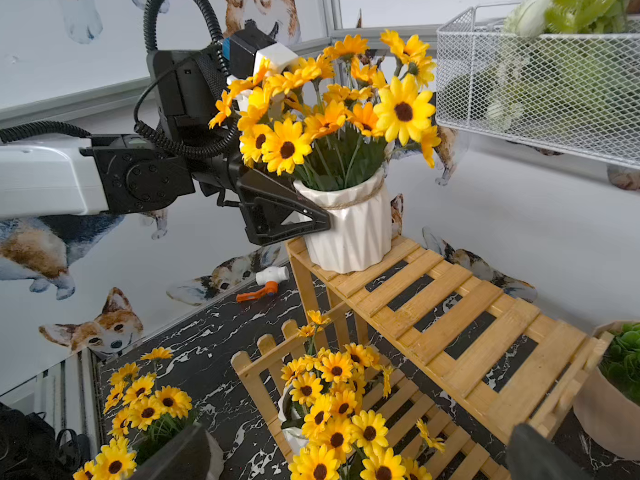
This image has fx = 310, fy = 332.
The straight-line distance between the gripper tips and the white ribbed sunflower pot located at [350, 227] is 19.4cm.
